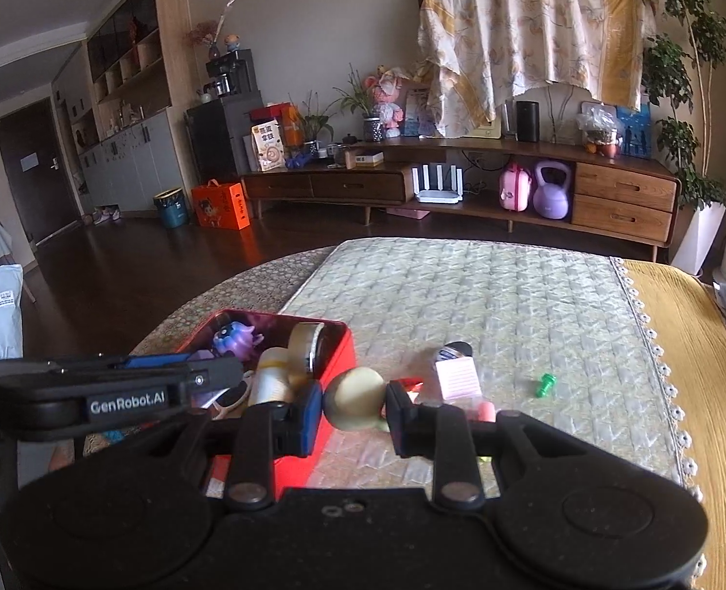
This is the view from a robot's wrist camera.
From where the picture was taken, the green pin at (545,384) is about 32.9 cm away.
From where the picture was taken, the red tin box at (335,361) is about 32.9 cm away.
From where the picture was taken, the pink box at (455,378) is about 34.9 cm away.
